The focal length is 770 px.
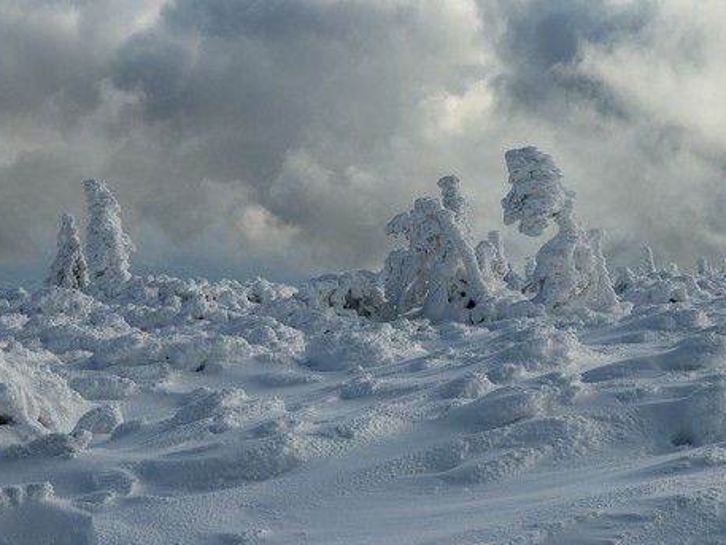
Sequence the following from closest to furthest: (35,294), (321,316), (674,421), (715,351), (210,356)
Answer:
(674,421) → (715,351) → (210,356) → (321,316) → (35,294)

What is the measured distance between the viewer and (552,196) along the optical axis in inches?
758

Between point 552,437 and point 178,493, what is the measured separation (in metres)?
3.17

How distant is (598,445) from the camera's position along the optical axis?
6448mm

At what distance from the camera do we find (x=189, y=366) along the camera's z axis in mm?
12584

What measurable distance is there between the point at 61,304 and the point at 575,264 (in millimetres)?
15873

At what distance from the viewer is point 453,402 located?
801 centimetres

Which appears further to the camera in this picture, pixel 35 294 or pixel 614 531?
pixel 35 294

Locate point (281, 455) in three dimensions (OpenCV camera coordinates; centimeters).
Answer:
(-69, 159, 675)

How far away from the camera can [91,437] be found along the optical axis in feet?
26.4

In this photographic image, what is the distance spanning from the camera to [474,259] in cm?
2021

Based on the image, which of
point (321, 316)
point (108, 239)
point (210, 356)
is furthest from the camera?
point (108, 239)

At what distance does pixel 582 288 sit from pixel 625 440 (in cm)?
1336

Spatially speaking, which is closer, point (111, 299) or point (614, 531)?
point (614, 531)

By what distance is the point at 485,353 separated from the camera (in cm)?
1229

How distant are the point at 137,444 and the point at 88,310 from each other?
17560mm

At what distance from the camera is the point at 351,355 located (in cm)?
1231

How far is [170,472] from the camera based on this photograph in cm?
685

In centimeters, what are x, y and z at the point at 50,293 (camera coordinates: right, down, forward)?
(-1003, 71, 2643)

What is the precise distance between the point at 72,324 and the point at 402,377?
29.5ft

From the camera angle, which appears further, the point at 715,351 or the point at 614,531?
the point at 715,351

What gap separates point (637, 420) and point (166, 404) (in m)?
6.51

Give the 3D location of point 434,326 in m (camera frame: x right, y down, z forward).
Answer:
(1.77, 1.33, 18.72)
